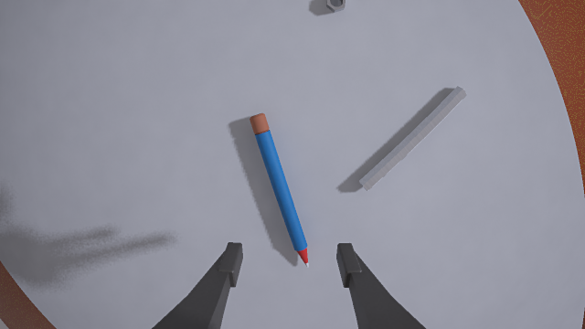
(1) what depth is the nut at <335, 8> at
Solution: About 5.1 inches
(2) what depth is the point at <239, 228> at
Solution: About 6.6 inches
(3) what depth is the pen at <279, 185> at
Solution: About 5.9 inches
